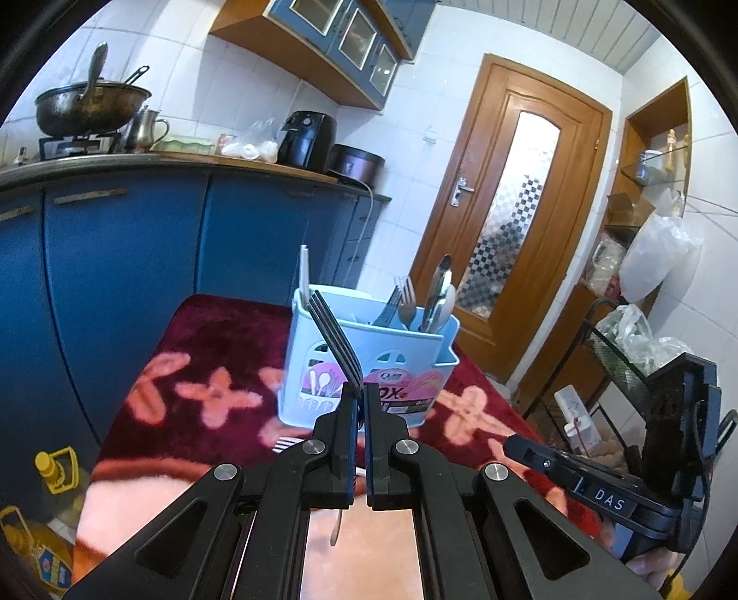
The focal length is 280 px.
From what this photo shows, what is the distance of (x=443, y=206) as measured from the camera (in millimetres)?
1490

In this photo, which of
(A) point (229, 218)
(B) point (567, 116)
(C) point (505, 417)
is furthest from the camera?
(B) point (567, 116)

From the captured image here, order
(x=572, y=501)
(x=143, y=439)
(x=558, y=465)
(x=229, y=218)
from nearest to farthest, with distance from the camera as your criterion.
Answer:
(x=558, y=465) → (x=143, y=439) → (x=572, y=501) → (x=229, y=218)

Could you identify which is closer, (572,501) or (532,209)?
(572,501)

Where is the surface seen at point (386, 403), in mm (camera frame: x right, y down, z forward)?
(26, 98, 307)

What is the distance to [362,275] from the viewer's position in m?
1.805

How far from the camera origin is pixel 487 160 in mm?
1312

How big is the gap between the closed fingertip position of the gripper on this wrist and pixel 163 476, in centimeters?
20.1

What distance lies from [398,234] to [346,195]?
1.870ft

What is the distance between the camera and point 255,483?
0.211 feet

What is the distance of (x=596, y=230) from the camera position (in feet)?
3.771

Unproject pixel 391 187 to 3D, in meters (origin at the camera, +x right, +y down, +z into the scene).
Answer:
(0.169, -0.761, 1.567)

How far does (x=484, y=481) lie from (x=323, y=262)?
1237mm

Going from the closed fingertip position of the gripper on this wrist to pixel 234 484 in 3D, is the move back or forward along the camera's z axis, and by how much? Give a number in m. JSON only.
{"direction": "back", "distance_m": 0.072}

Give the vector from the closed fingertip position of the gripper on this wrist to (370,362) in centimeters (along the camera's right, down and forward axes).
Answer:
(0.7, 1.0, 14.1)

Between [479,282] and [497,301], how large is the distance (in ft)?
0.520

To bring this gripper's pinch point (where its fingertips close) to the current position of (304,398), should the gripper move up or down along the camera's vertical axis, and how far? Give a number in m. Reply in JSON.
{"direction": "down", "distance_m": 0.049}

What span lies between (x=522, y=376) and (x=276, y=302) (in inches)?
56.22

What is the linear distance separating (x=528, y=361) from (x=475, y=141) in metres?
1.336

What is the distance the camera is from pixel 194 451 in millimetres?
209

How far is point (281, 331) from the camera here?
0.454 metres

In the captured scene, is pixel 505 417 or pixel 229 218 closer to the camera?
pixel 505 417

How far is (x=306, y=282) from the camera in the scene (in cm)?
27.6

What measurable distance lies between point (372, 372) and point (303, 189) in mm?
775

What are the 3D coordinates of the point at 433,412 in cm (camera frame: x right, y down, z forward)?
(10.0, 13.8, 38.1)

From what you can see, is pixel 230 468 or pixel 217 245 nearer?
pixel 230 468

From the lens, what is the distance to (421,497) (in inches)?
2.34
